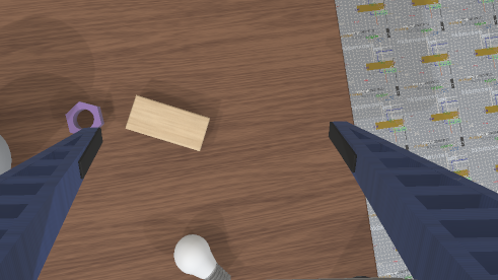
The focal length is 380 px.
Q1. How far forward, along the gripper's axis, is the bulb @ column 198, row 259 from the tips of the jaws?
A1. Still 0.116 meters.

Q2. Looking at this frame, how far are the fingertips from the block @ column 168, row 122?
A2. I estimate 0.185 meters.

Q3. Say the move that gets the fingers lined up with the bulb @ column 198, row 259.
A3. Jog 0.008 meters to the left and 0.167 meters down.

